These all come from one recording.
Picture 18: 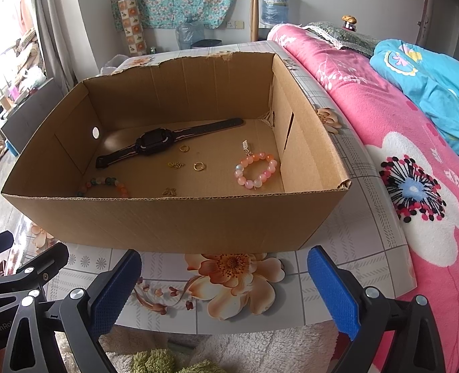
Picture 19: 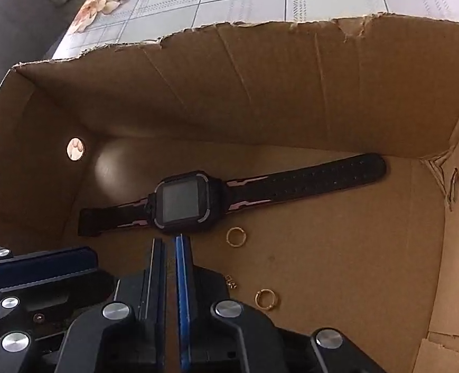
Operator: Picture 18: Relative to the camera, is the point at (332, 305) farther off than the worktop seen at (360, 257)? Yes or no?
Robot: No
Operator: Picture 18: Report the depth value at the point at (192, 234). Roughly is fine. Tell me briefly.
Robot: Around 149 mm.
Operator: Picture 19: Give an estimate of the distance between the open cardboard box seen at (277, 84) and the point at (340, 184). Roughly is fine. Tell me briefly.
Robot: 79 mm or so.
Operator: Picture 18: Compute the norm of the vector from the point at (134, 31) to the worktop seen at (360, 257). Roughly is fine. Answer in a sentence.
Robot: It's about 2209 mm.
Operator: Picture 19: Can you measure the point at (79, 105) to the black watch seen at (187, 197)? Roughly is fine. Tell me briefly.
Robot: ~116 mm
